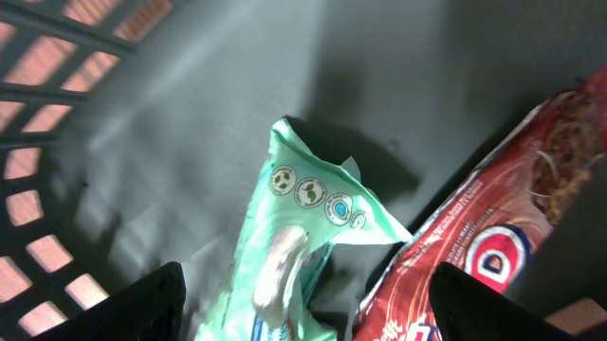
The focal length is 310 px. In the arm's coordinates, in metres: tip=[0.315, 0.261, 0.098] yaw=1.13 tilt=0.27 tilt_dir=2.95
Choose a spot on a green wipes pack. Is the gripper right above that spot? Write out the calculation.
Green wipes pack: at (313, 211)
Where the gripper would land: (310, 232)
Gap right in the image ≈ 0.001 m
Gap up in the image ≈ 0.009 m
Image right, in the arm's axes = (cos(yaw), sin(yaw)) = (cos(1.13), sin(1.13)) = (0.427, 0.904)
Image up, in the arm's axes = (-sin(yaw), cos(yaw)) = (-0.904, 0.427)
Move = gap right · image right + gap up · image up = 0.001 · (0.427, 0.904) + 0.009 · (-0.904, 0.427) = (-0.008, 0.005) m
New position = tip + move = (0.315, 0.261) + (-0.008, 0.005) = (0.307, 0.266) m
Distance to move = √((-0.008)² + 0.005²) = 0.009 m
Lined up (within 0.02 m)? 0.009 < 0.02, so yes
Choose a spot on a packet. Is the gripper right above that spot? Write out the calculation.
Packet: at (489, 226)
Where the gripper would land: (310, 232)
Gap right in the image ≈ 0.081 m
Gap up in the image ≈ 0.001 m
Image right, in the arm's axes = (cos(yaw), sin(yaw)) = (cos(1.13), sin(1.13)) = (0.427, 0.904)
Image up, in the arm's axes = (-sin(yaw), cos(yaw)) = (-0.904, 0.427)
Move = gap right · image right + gap up · image up = 0.081 · (0.427, 0.904) + 0.001 · (-0.904, 0.427) = (0.034, 0.074) m
New position = tip + move = (0.315, 0.261) + (0.034, 0.074) = (0.349, 0.335) m
Distance to move = √(0.034² + 0.074²) = 0.081 m
Lined up (within 0.02 m)? 0.081 ≥ 0.02, so no
